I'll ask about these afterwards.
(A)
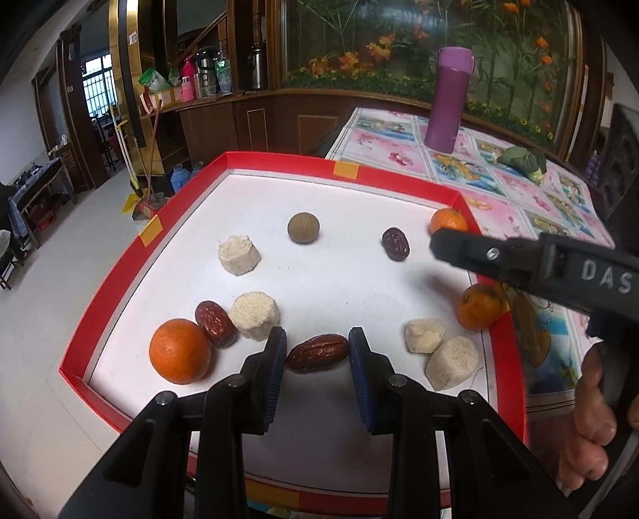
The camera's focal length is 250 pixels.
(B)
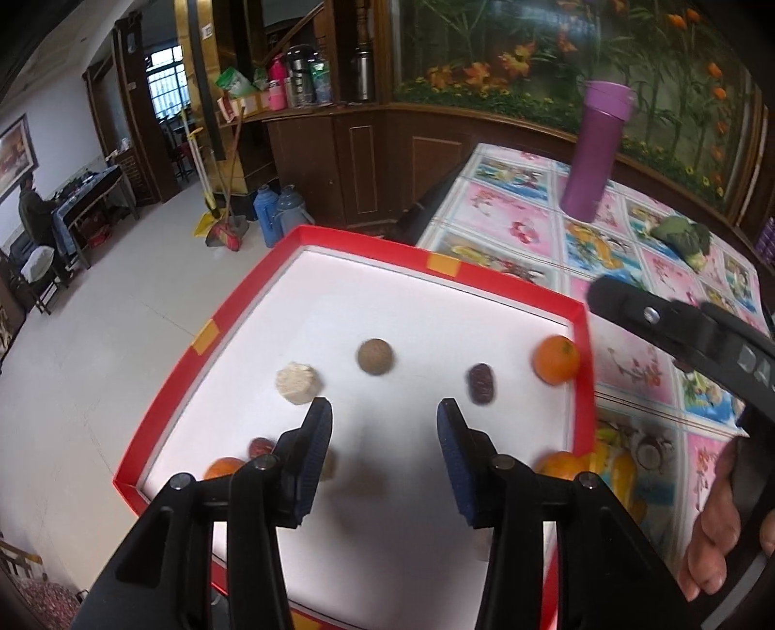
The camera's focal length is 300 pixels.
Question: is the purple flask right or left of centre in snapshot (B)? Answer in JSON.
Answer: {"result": "right"}

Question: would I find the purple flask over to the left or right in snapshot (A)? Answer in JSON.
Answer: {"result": "right"}

